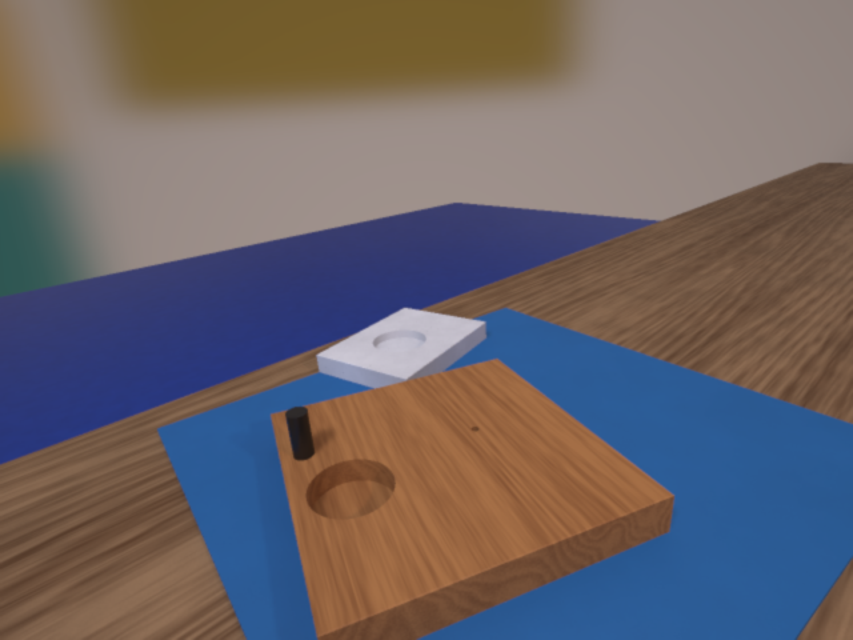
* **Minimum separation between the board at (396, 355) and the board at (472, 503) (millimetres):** 12
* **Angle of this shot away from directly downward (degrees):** 69
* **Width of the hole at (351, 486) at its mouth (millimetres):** 40
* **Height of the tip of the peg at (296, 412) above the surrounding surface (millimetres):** 24
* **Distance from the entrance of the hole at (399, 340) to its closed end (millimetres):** 7
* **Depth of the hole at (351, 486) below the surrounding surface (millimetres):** 13
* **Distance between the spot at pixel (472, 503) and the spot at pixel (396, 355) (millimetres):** 168
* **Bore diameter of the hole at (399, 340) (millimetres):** 42
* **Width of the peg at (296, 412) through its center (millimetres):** 11
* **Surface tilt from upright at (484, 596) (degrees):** 0
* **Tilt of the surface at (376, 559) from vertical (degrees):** 90
